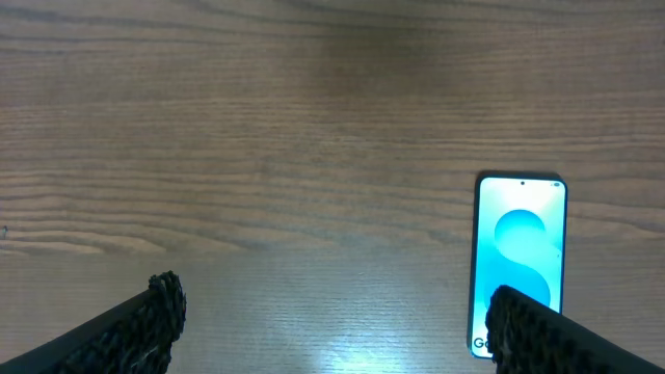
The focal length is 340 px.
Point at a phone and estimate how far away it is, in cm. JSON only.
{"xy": [517, 255], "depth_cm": 28.9}
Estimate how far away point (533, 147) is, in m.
0.299
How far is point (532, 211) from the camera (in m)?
0.289
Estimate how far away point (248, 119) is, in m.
0.314
